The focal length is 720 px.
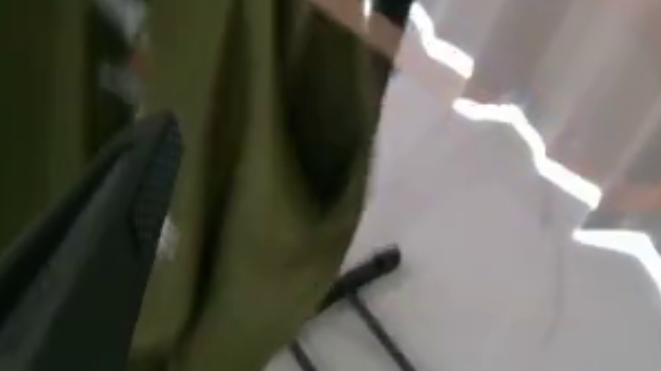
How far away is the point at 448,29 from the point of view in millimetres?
1682

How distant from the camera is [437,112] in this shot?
5.337ft

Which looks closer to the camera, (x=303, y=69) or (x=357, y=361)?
(x=303, y=69)

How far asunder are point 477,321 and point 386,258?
20.6 cm

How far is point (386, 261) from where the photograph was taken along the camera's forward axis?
4.422 ft

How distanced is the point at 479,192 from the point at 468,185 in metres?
0.028

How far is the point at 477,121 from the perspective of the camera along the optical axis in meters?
1.627

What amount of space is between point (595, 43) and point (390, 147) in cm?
47.8

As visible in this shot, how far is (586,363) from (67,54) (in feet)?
3.751

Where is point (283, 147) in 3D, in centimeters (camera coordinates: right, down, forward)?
(-2.5, -2.1, 39.3)

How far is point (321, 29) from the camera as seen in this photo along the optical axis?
1.243ft

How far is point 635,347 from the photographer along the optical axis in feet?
4.380

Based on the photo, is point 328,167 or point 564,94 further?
point 564,94

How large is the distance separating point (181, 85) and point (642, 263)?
1.274 meters

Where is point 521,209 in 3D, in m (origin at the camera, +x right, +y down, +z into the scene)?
(0.408, 0.050, 1.497)

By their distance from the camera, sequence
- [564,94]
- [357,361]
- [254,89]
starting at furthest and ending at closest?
[564,94] > [357,361] > [254,89]

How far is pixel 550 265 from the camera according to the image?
1422 millimetres

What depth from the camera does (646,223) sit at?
1399mm

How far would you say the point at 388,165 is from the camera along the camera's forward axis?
4.984ft

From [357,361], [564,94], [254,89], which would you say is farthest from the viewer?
[564,94]

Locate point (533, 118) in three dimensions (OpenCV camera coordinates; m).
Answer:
(0.456, -0.152, 1.571)

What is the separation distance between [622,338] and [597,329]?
49 mm

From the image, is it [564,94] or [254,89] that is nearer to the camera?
[254,89]
